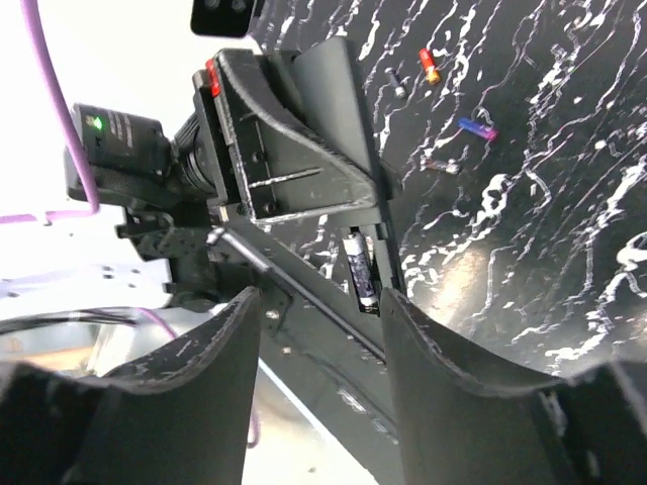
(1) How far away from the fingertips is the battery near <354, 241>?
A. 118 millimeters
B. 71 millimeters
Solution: B
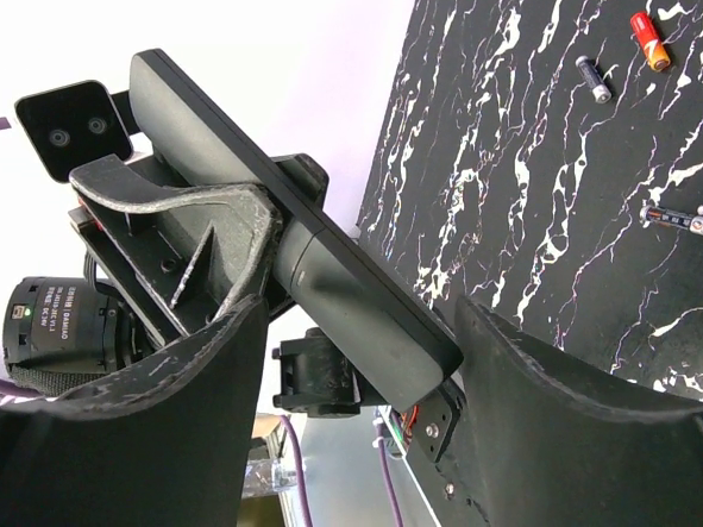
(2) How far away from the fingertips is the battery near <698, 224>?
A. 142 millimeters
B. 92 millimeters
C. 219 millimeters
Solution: C
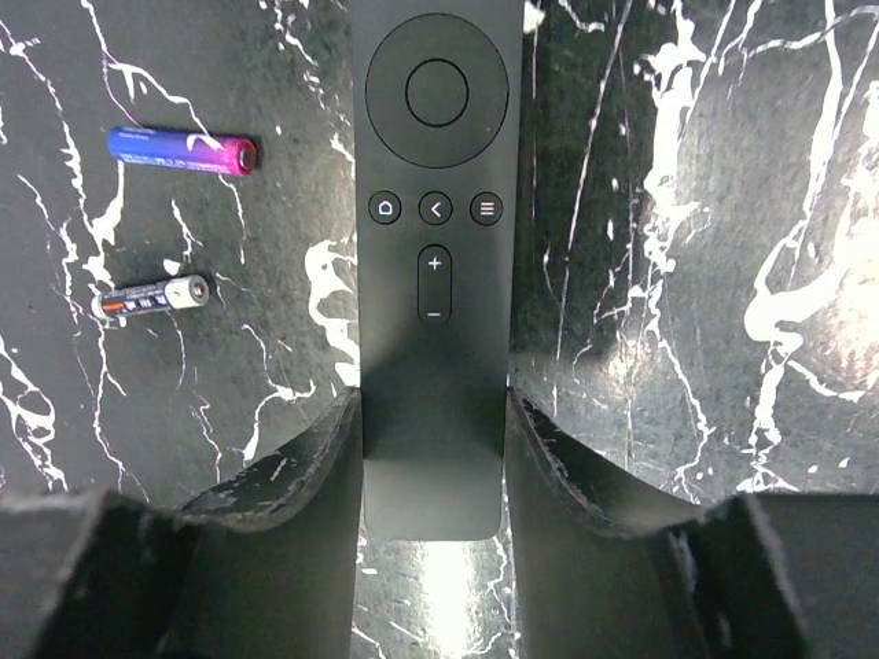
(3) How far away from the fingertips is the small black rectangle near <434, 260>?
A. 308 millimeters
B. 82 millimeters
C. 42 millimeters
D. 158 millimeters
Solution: C
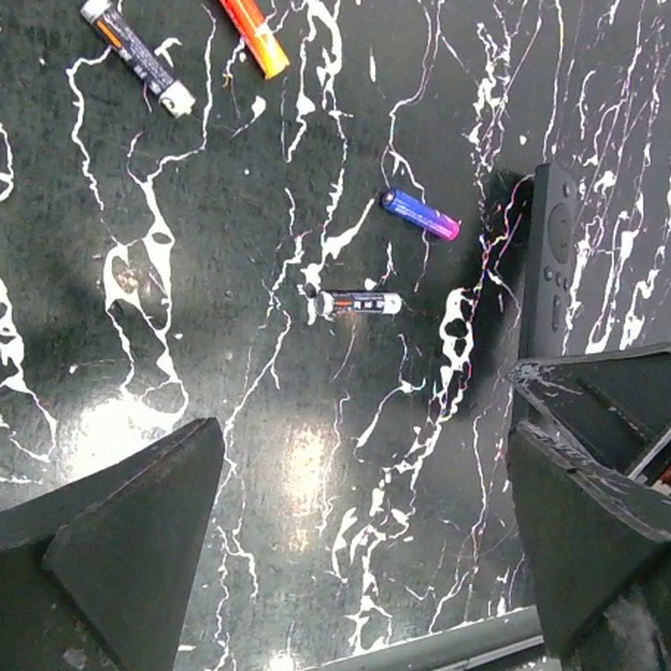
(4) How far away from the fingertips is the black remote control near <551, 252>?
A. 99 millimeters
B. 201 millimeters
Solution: B
